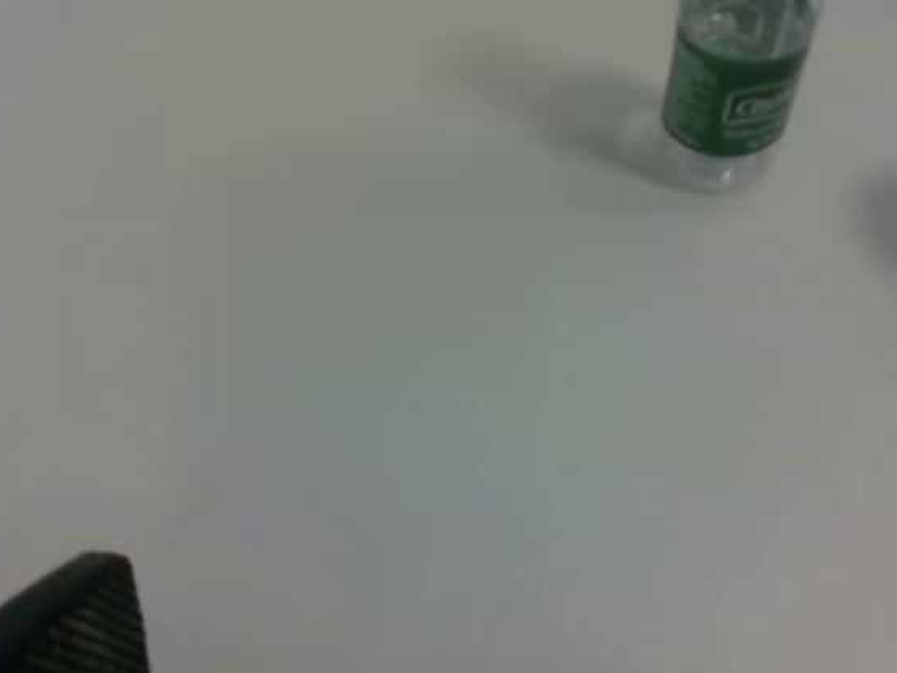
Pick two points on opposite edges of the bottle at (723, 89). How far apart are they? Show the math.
True size ≈ 5.5 cm
Opposite edges: (671, 80), (793, 101)
Apparent size = √((793 - 671)² + (101 - 80)²) = 124 px
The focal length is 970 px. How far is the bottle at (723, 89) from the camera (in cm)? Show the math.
Distance = focal length · true size / apparent size = 970 · 5.5 / 124 = 43.0 cm
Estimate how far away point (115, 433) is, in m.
0.385
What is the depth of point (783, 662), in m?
0.331
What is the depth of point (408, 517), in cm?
36.3
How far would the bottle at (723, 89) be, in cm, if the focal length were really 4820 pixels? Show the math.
Distance = focal length · true size / apparent size = 4820 · 5.5 / 124 = 213.8 cm
